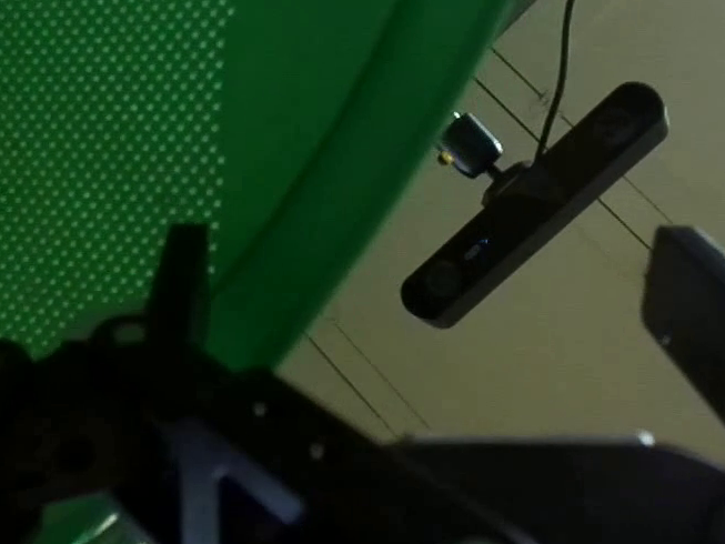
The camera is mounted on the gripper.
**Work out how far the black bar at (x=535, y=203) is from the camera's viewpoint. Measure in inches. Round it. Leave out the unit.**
17

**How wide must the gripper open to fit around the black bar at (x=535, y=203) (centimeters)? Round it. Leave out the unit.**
4

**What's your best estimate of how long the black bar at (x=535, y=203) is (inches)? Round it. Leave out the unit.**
7

